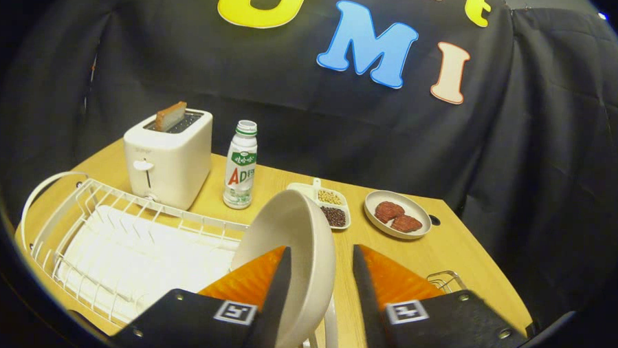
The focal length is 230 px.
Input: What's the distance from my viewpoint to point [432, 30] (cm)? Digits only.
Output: 63.0
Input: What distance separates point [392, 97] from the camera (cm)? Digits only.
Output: 75.5
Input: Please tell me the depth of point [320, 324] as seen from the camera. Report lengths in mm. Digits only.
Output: 243
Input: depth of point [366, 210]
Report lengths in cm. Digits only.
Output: 53.2
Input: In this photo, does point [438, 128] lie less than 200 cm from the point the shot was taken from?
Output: Yes
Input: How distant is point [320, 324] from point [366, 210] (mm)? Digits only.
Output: 343
